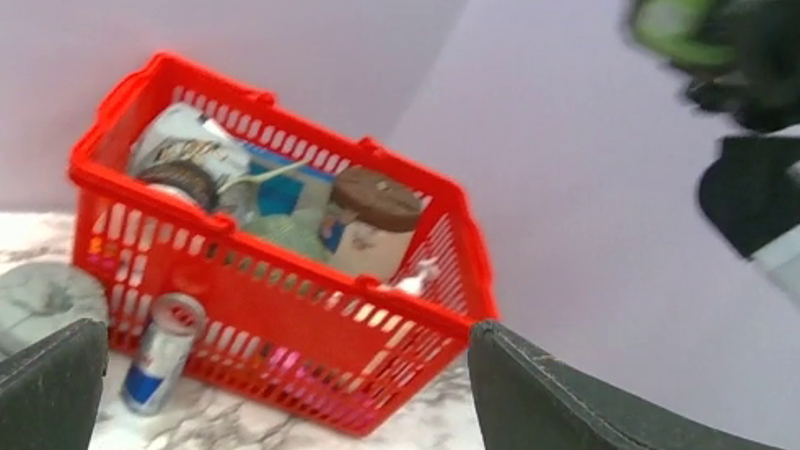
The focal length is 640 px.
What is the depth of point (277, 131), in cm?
84.4
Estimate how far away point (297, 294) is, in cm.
62.8
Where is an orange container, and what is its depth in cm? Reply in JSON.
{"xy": [312, 341], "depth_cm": 66.8}
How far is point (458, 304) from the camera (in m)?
0.719
